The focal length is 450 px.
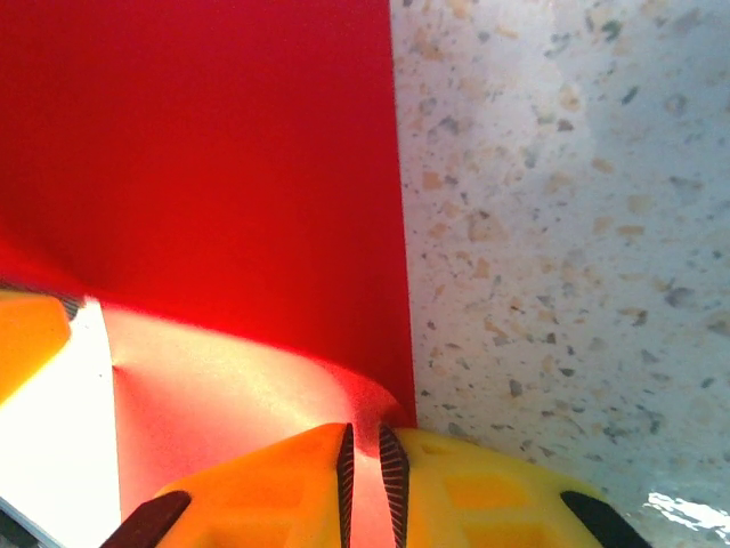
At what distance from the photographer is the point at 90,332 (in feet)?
0.46

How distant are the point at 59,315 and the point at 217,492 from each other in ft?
0.27

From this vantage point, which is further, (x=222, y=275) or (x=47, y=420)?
(x=47, y=420)

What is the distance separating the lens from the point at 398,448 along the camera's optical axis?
78 mm

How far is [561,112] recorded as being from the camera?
53 mm

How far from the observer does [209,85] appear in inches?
2.72

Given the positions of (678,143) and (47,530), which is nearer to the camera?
(678,143)

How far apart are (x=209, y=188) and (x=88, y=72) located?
2.8 cm

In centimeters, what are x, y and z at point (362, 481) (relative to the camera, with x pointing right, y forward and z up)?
(-0.1, 9.8, -4.4)

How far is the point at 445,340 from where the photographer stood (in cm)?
7.4

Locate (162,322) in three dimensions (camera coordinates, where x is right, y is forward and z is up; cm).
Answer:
(-5.0, 10.9, -1.1)

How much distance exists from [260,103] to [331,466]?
5.7cm

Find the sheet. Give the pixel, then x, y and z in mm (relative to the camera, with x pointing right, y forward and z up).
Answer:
(205, 148), at (-27, 75, 22)

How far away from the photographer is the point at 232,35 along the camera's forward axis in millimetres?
65

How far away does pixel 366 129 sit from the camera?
63 millimetres

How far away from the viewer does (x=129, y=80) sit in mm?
74

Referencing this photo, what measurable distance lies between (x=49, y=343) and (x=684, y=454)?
0.14 m
